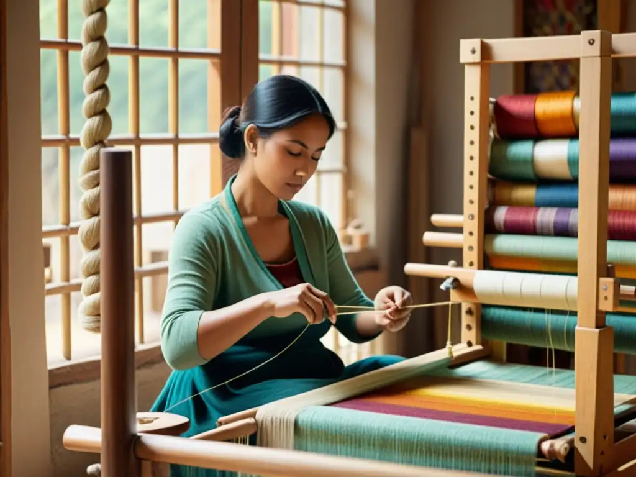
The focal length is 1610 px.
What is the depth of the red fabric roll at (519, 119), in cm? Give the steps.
Endpoints: (494, 116), (534, 116)
Real size ~ 7.3 cm
Apparent size = 534 - 494 = 40 px
Distance = focal length * real size / apparent size = 1610 * 7.3 / 40 = 293.8 cm
